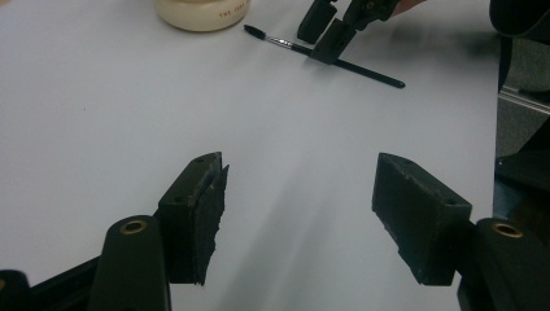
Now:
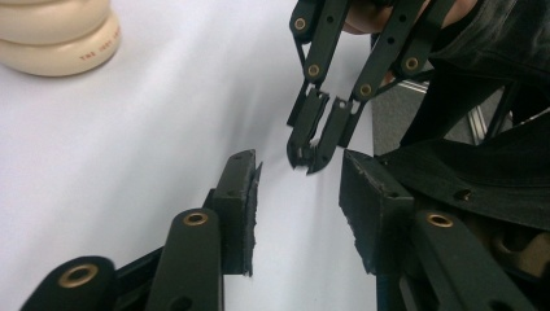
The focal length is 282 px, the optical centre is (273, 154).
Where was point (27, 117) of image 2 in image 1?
[172, 60]
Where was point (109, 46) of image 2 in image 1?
[242, 8]
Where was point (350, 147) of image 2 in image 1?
[467, 124]
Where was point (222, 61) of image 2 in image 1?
hidden
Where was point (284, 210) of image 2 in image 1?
hidden
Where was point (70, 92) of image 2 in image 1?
[205, 45]
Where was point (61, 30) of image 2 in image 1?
out of view
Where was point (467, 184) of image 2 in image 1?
out of view
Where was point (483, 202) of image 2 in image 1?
out of view
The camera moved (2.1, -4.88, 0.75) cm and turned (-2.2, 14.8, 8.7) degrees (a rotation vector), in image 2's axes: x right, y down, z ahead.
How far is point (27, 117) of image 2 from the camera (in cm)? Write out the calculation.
Match in image 1: (172, 60)
Lens distortion: small
With the camera's turn undone = (172, 60) rotated by (2.2, -14.8, -8.7) degrees = (60, 58)
Parallax in y = 58 - 117 = -59 px
Pixels from centre = 58 - 154 = -96 px
Depth = (focal length * move down - pixels from centre * move ahead) / parallax = (282 * (-4.88) - (-96) * 0.75) / (-59) = (-1376.16 - (-72)) / (-59) = -1304.16 / (-59) = 22.1 cm
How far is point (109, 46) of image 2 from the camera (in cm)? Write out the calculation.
Match in image 1: (242, 8)
Lens distortion: small
With the camera's turn undone = (242, 8) rotated by (2.2, -14.8, -8.7) degrees = (137, -5)
Parallax in y = -5 - 46 = -51 px
Pixels from centre = -5 - 154 = -159 px
Depth = (focal length * move down - pixels from centre * move ahead) / parallax = (282 * (-4.88) - (-159) * 0.75) / (-51) = (-1376.16 - (-119.25)) / (-51) = -1256.91 / (-51) = 24.6 cm
